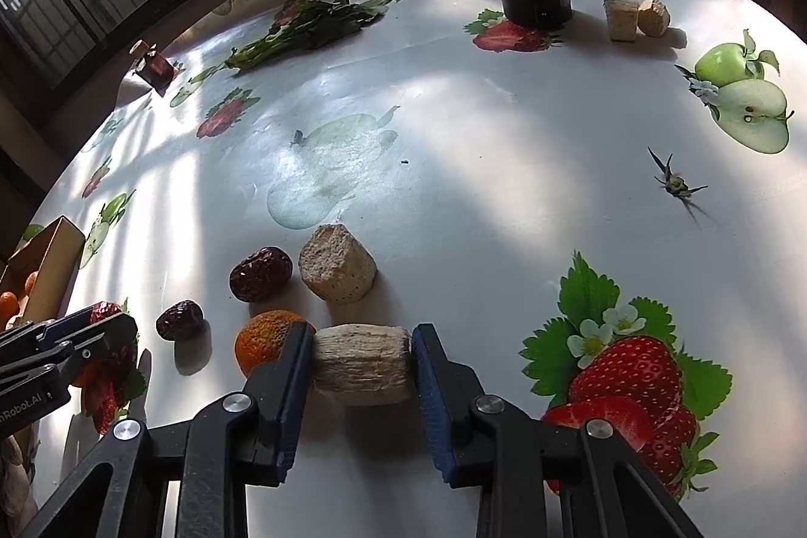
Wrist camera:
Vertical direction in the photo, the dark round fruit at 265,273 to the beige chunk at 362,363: down.
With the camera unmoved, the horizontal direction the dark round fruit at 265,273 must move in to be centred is right.
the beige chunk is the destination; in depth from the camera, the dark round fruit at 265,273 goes closer
